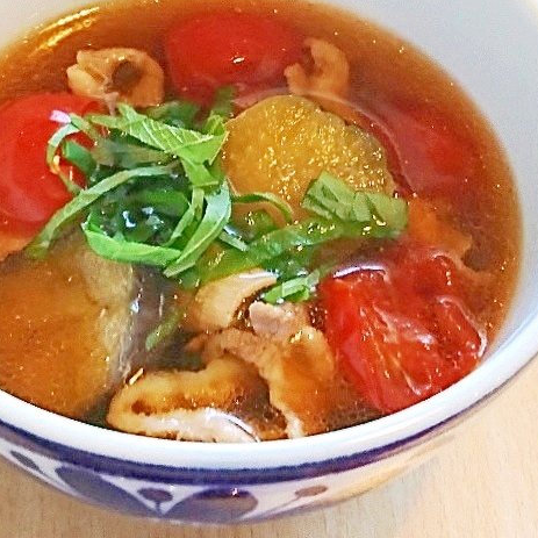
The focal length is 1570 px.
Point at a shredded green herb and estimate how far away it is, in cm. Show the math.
Pixel: (194, 202)
Edge pixels: (48, 157), (396, 234)
Apparent size = sqrt((396 - 48)**2 + (234 - 157)**2) = 356 px
Actual size ~ 6.3 cm
Depth = focal length * actual size / apparent size = 1570 * 6.3 / 356 = 27.8 cm
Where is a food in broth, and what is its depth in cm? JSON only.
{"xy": [216, 220], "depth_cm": 27.1}
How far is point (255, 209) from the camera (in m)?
0.280
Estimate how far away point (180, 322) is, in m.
0.270
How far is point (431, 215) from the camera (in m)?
0.287
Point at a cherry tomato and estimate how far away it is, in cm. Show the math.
Pixel: (400, 328)
Edge pixels: (353, 270), (446, 386)
Apparent size = sqrt((446 - 353)**2 + (386 - 270)**2) = 149 px
Actual size ~ 2.5 cm
Depth = focal length * actual size / apparent size = 1570 * 2.5 / 149 = 26.3 cm
